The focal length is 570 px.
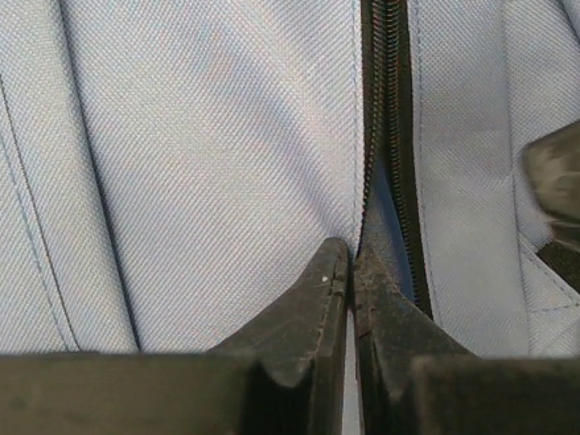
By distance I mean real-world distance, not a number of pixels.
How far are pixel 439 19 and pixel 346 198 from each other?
66 mm

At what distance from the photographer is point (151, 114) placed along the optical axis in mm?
166

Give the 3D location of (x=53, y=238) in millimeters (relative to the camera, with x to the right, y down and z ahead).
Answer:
(-68, 6, 175)

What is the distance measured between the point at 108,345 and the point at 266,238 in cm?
6.3

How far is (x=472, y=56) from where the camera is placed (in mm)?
175

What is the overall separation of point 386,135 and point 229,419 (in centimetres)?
14.2

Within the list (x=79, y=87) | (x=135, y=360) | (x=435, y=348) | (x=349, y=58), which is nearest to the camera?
(x=135, y=360)

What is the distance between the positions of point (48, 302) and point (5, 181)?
0.123ft

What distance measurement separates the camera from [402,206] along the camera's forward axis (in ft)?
0.60

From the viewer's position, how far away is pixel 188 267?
17.6 centimetres

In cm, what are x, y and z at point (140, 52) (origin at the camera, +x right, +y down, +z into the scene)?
(-4.1, -4.7, 16.4)

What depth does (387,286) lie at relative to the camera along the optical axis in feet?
0.35

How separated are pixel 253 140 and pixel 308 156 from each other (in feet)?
0.06

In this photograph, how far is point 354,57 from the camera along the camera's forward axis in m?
0.15

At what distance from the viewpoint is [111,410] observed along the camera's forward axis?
34 millimetres

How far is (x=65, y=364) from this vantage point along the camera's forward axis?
36 millimetres

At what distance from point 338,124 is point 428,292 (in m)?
0.08

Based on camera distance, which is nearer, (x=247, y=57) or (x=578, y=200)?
(x=578, y=200)

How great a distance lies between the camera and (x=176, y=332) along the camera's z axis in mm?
185

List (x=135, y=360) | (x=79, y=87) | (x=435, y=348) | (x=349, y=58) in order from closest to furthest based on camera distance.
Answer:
1. (x=135, y=360)
2. (x=435, y=348)
3. (x=349, y=58)
4. (x=79, y=87)

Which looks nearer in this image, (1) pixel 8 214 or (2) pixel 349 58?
(2) pixel 349 58

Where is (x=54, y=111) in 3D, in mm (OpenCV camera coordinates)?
(-65, -30, 167)

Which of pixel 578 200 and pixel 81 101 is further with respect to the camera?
pixel 81 101
